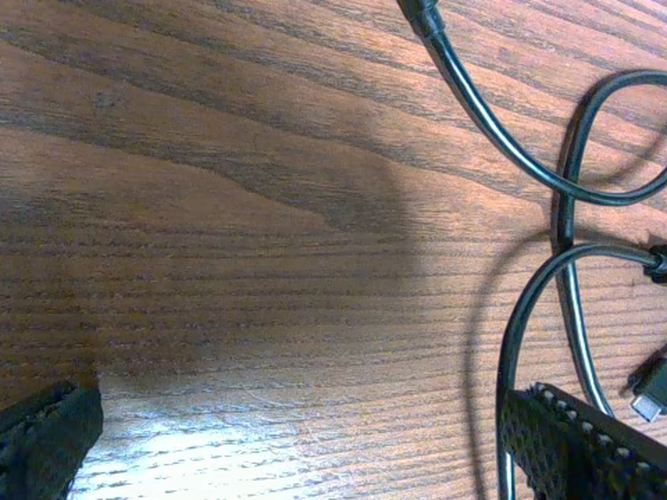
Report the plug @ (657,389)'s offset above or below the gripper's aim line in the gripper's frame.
4.9cm down
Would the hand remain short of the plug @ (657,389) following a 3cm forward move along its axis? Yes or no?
yes
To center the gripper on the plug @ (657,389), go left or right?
right
